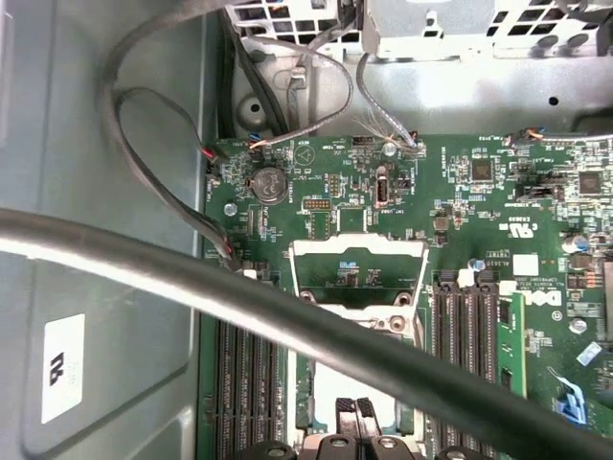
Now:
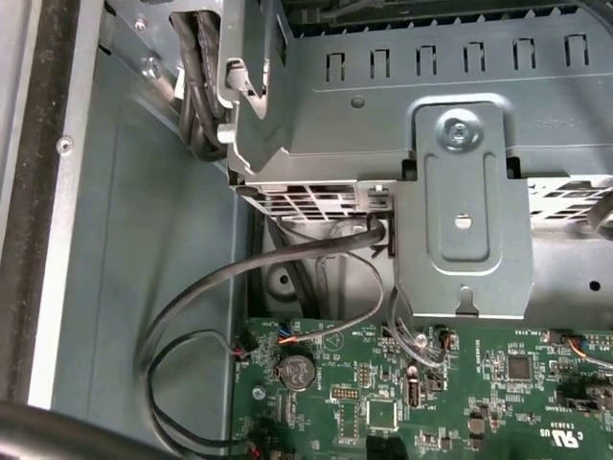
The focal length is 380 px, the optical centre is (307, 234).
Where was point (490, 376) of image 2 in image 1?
[455, 179]
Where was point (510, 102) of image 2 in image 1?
out of view
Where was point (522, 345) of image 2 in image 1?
[485, 150]
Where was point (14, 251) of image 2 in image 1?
out of view
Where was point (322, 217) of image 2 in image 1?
[292, 35]
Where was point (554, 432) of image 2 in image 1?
[511, 226]
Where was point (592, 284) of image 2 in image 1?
[551, 99]
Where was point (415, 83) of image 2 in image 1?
out of view
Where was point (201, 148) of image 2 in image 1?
out of view
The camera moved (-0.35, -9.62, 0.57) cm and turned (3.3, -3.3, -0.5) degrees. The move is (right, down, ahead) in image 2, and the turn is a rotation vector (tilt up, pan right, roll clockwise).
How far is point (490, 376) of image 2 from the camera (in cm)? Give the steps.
Match in image 1: (455, 179)
Lens distortion: small
Corrected for the turn = (455, 179) rotated by (-3.3, 3.3, 0.5) degrees = (480, 202)
Shift in y = 202 - 376 = -174 px
Pixels from centre = 202 - 234 = -32 px
Depth = (focal length * move down - pixels from centre * move ahead) / shift = (380 * (-9.62) - (-32) * 0.57) / (-174) = (-3655.6 - (-18.24)) / (-174) = -3637.36 / (-174) = 20.9 cm
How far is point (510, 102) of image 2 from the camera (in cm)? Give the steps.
Match in image 1: out of view, so can't triangulate
Depth ~ 14.6 cm
